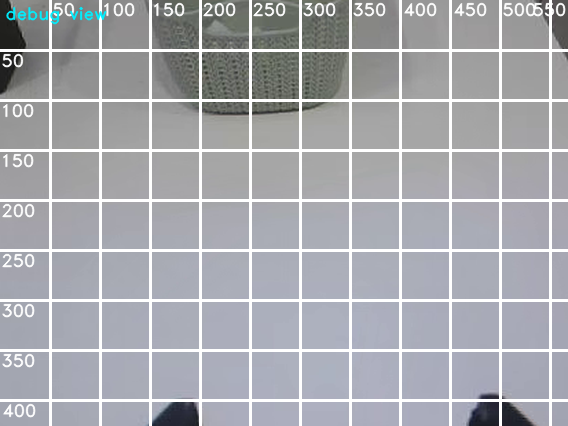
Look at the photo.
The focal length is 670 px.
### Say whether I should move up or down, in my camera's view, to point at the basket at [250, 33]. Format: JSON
{"result": "up"}

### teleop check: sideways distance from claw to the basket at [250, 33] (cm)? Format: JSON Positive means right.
{"right_cm": -4.8}

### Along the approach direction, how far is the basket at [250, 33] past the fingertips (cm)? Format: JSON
{"result_cm": 39.1}

